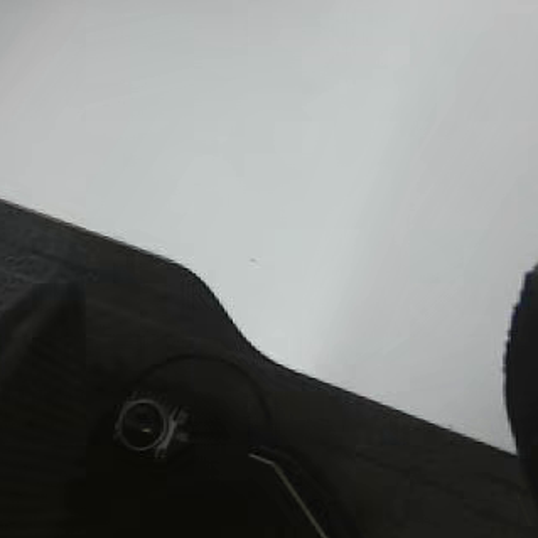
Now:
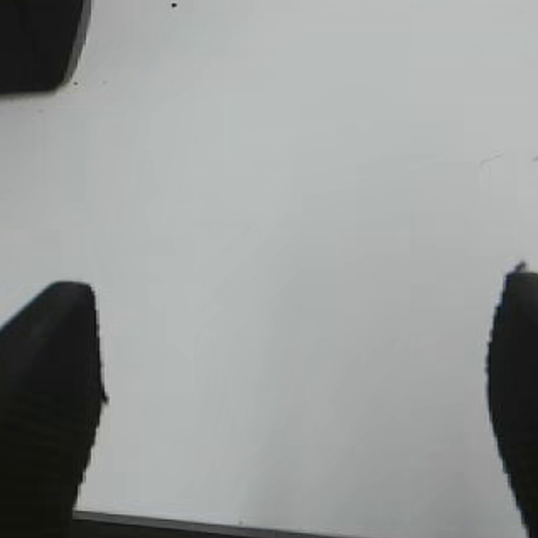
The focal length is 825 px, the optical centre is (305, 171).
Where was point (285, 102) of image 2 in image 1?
out of view
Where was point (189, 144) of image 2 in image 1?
out of view
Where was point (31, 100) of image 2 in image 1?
out of view
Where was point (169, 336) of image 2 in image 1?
[414, 217]
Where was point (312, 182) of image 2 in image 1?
out of view
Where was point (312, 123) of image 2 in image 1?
out of view
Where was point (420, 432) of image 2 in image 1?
out of view
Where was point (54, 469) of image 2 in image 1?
on the gripper
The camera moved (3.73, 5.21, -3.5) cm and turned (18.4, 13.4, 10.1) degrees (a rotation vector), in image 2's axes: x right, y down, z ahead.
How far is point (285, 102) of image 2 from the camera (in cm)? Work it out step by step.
In image 1: out of view, so can't triangulate
Depth by eye ≈ 40.9 cm
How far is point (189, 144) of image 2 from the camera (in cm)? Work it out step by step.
In image 1: out of view, so can't triangulate
Depth by eye ≈ 39.8 cm
